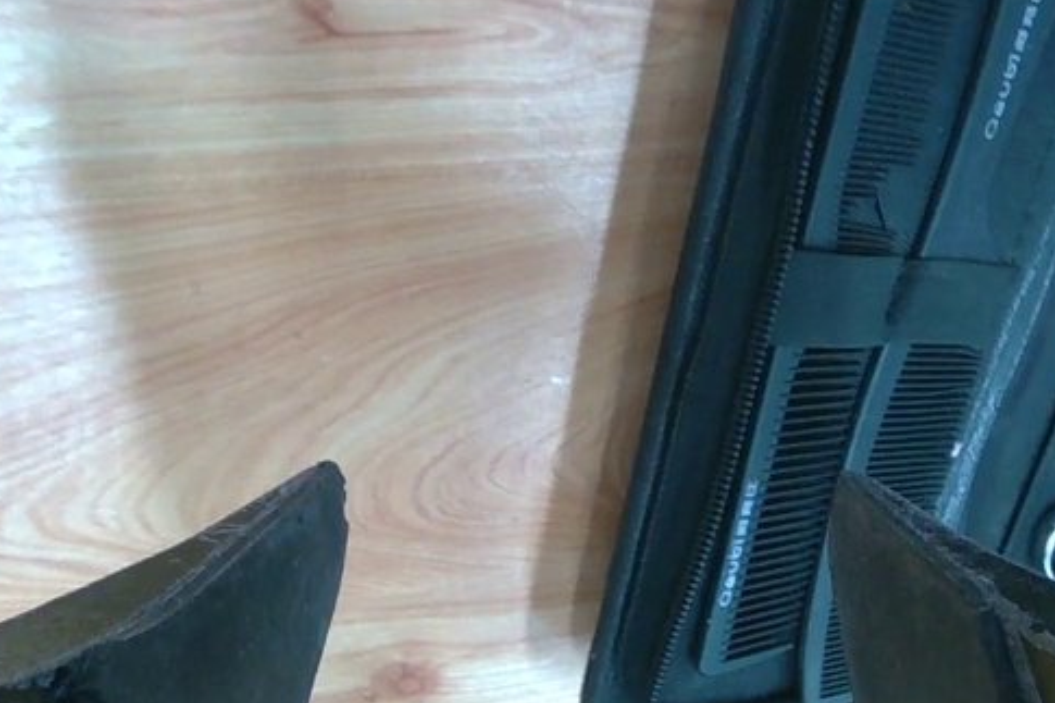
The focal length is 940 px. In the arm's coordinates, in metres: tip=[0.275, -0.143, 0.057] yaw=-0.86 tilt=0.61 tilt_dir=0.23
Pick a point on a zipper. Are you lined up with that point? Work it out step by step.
Zipper: pixel (836, 25)
Spot straight below the gripper: (510, 385)
Error right in the image ≈ 0.053 m
Error up in the image ≈ 0.071 m
Image right, in the arm's axes = (cos(yaw), sin(yaw)) = (cos(-0.86), sin(-0.86)) = (0.652, -0.758)
Image up, in the arm's axes = (-sin(yaw), cos(yaw)) = (0.758, 0.652)
Move = error right * image right + error up * image up = 0.053 * (0.652, -0.758) + 0.071 * (0.758, 0.652) = (0.088, 0.006) m
New position = tip + move = (0.275, -0.143) + (0.088, 0.006) = (0.363, -0.137) m
Distance to move = sqrt(0.088^2 + 0.006^2) = 0.088 m
Lined up (within 0.02 m)? 0.088 >= 0.02, so no
